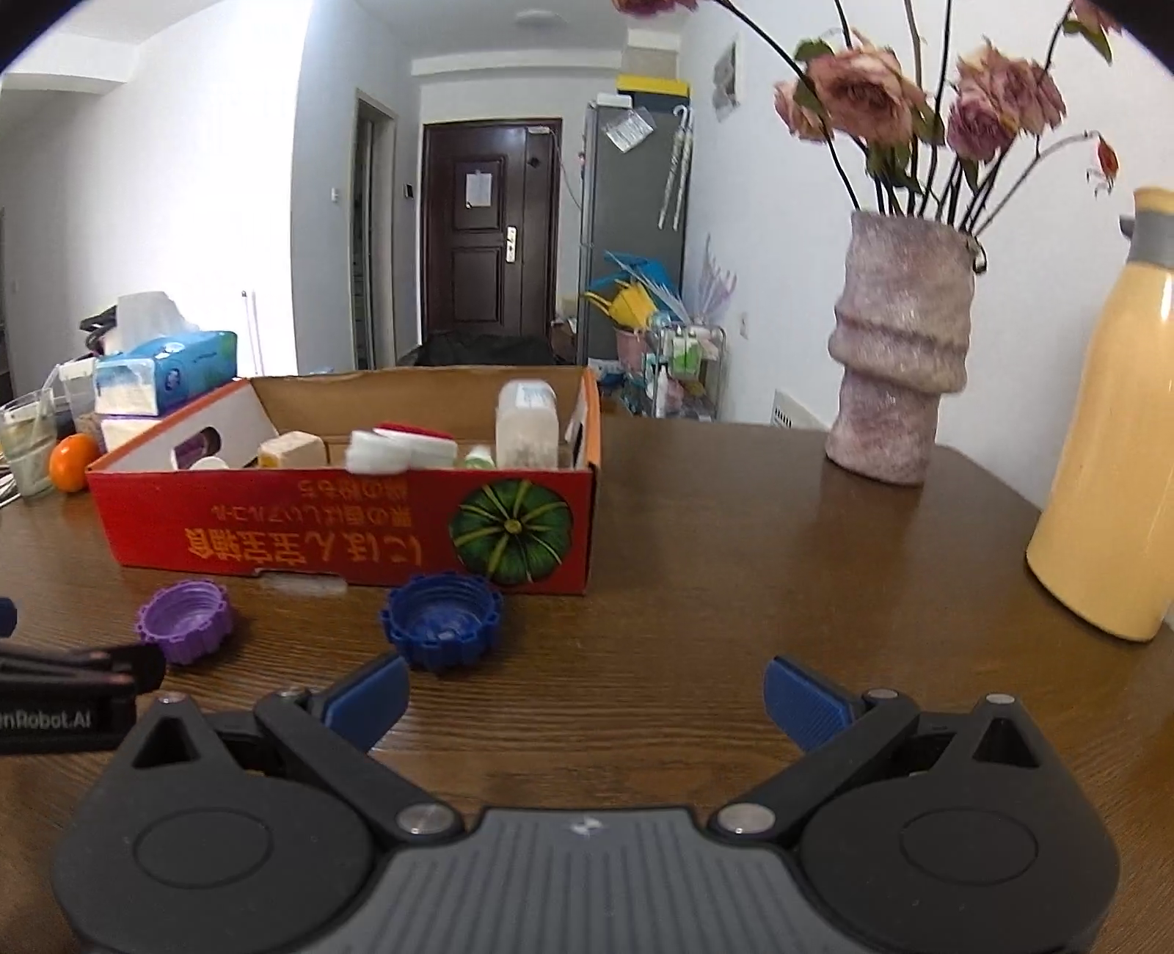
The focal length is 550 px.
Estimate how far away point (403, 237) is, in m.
3.654
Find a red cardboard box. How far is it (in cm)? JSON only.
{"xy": [519, 528], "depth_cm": 25.5}
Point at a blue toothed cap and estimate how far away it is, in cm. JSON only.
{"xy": [442, 621], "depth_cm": 24.7}
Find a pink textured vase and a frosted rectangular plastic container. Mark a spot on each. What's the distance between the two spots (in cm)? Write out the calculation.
Pink textured vase: pixel (899, 343), depth ≈ 37.9 cm
Frosted rectangular plastic container: pixel (527, 405), depth ≈ 34.8 cm
Gap in the image plane ≈ 30.4 cm
Depth gap = 37.9 - 34.8 = 3.1 cm
Distance = √(gap in the image plane² + depth gap²) = √(30.4² + 3.1²) = 30.6 cm
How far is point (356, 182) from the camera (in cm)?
282.8
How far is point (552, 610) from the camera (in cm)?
26.7
